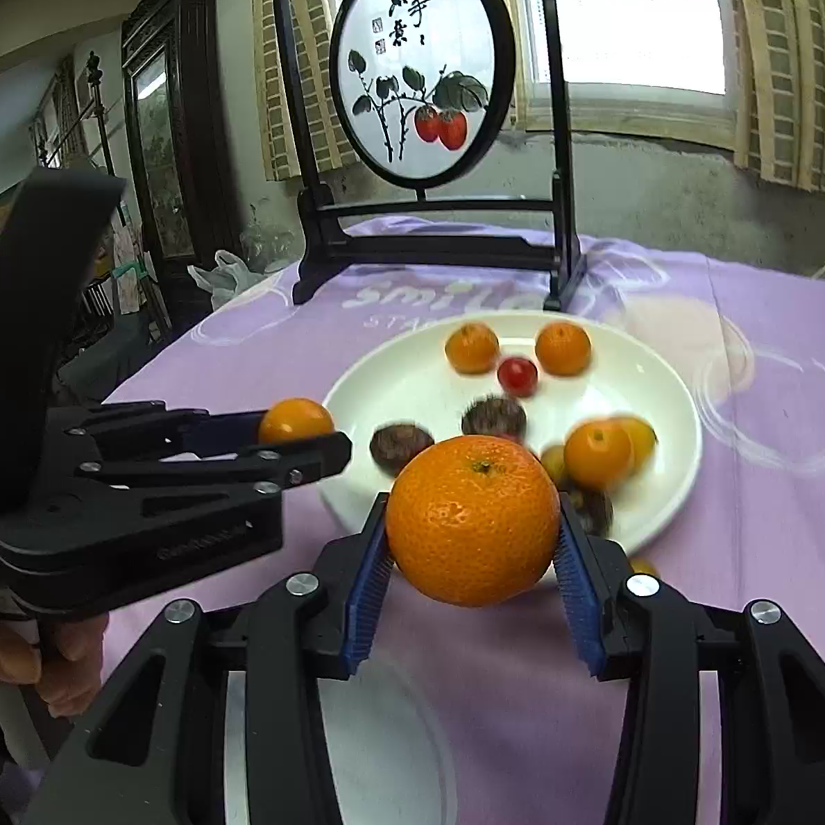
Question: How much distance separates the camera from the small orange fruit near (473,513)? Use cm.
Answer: 9.5 centimetres.

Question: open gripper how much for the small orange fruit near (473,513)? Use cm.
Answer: 4.3 centimetres.

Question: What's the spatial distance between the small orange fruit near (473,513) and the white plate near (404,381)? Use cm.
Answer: 26.1 centimetres.

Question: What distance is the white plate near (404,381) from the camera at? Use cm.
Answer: 34.7 centimetres.

